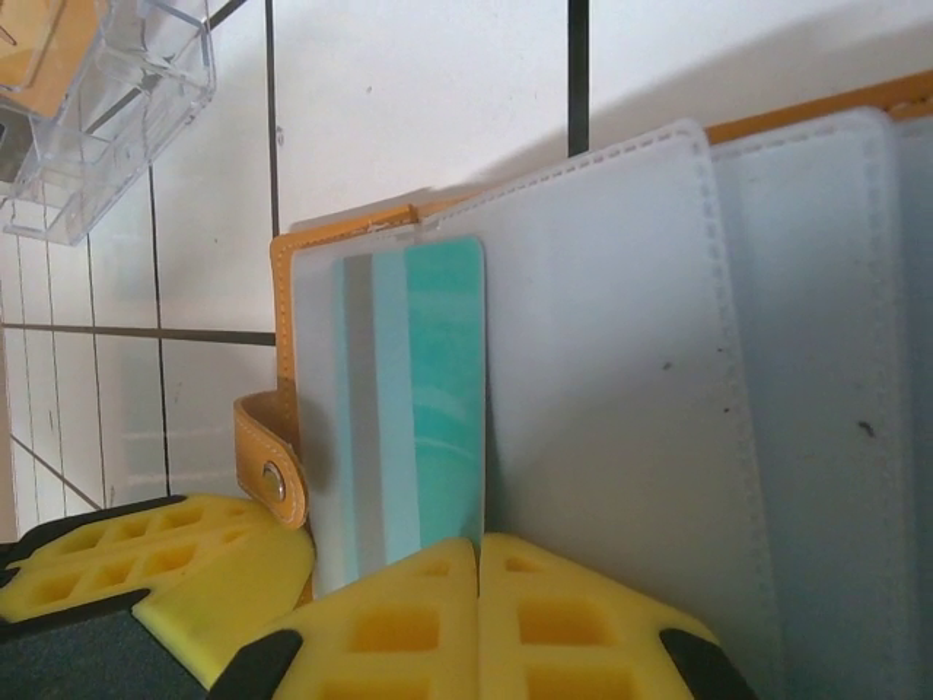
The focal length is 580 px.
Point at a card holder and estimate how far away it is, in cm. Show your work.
Position in the image: (808, 190)
Endpoints: (753, 422), (906, 400)
Apparent size = √((906 − 753)² + (422 − 400)²) = 155 px
Actual size ≈ 1.6 cm
Distance from the camera = focal length × actual size / apparent size = 580 × 1.6 / 155 = 6.0 cm
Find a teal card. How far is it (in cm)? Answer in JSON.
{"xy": [410, 306], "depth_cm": 10.1}
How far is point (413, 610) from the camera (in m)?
0.07
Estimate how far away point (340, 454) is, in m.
0.13
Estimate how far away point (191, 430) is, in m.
0.21
